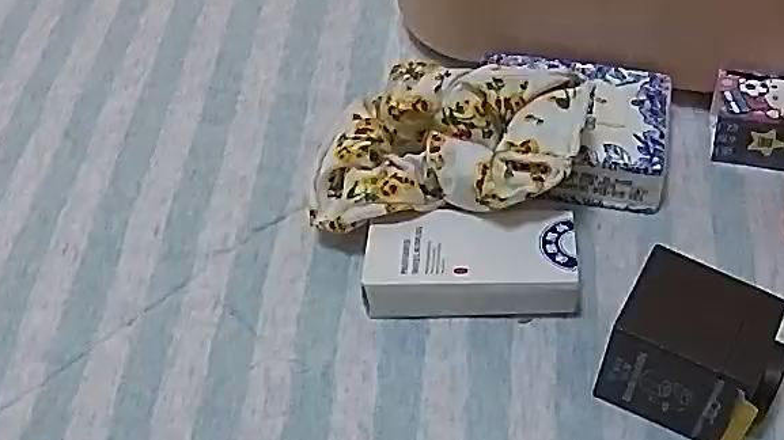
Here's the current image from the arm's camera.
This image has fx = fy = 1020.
Query: Starting at the white card box located at (470, 264) in the picture, would you move down or up to reach the floral scrunchie located at (449, 143)?
Result: up
Query: Which is it in the photo: is the white card box located at (470, 264) to the left or to the right of the black cube-shaped box located at (688, 345)?
Result: left
Query: Look at the blue-white patterned box located at (628, 128): is the white card box located at (470, 264) to its left or its right in the photo?
Result: left
Query: Keeping the blue-white patterned box located at (628, 128) where it is, which way must the cartoon box located at (783, 117) be moved to reach it, right or left?
Result: left
Query: how far and which way, in camera directions (left/right, up/down, forward/back), is the blue-white patterned box located at (628, 128) from the floral scrunchie located at (449, 143)?
Result: 5.4 cm right; 0.8 cm up; 1.6 cm forward
Query: Down or up in the picture: which way must the cartoon box located at (783, 117) go to end up at the black cube-shaped box located at (688, 345)?
Result: down
